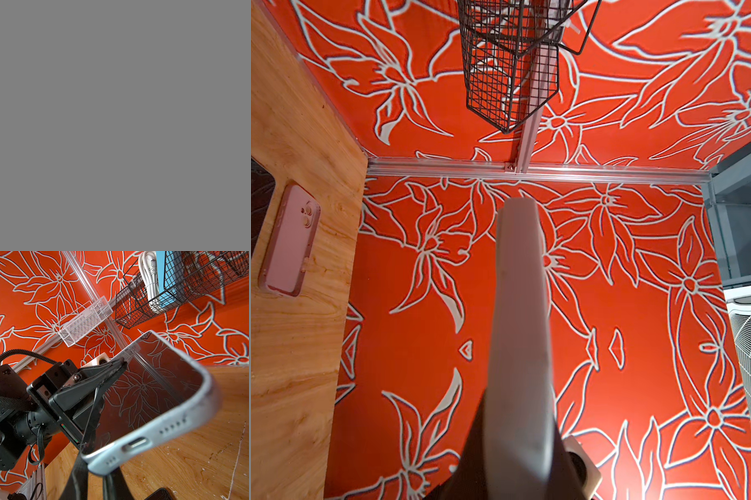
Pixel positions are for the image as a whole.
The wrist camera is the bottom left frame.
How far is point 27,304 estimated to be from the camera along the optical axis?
1.913ft

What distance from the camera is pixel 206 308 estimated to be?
501mm

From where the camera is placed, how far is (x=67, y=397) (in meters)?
0.138

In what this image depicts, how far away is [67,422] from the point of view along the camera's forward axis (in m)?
0.147

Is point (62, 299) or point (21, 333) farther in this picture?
point (62, 299)

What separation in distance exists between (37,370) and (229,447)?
0.714 meters

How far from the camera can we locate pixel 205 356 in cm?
60.9

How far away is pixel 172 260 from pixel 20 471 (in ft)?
3.106

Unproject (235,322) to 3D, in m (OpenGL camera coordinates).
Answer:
(0.316, 0.147, -0.480)

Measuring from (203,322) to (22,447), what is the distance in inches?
23.83

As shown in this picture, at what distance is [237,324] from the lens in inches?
18.94

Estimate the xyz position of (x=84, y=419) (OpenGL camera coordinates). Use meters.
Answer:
(-0.044, -0.045, -0.148)

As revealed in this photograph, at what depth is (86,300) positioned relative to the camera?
0.755m

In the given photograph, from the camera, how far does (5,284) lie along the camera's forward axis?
1.730 ft

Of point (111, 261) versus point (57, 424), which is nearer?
point (57, 424)

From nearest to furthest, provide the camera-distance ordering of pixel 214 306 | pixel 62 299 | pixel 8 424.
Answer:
pixel 8 424 < pixel 214 306 < pixel 62 299

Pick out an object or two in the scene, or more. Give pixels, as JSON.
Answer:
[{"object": "white phone case", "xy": [138, 440]}]

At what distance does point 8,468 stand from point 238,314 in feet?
2.073
